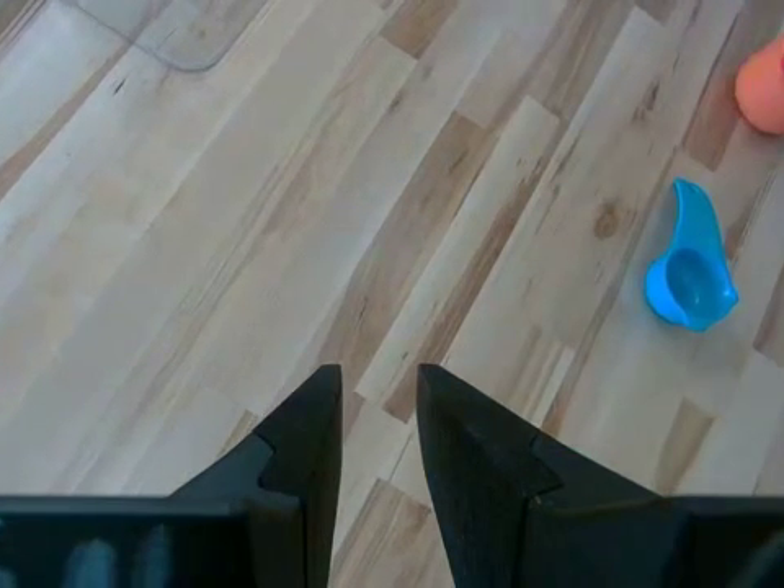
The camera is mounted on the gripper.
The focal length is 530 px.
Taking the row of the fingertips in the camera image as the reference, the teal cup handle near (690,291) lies above it.
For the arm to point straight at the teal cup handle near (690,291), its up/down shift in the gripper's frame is 0.077 metres down.
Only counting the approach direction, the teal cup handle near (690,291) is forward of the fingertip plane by 0.285 metres.
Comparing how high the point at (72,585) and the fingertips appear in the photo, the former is lower.
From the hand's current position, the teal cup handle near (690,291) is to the right.
